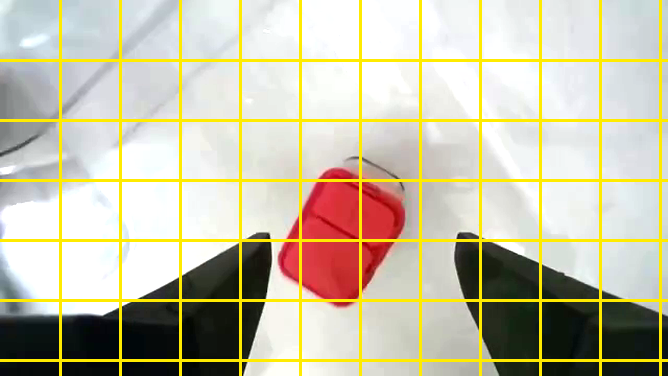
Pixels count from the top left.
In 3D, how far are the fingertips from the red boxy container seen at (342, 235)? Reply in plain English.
0.056 m from the fingertips.
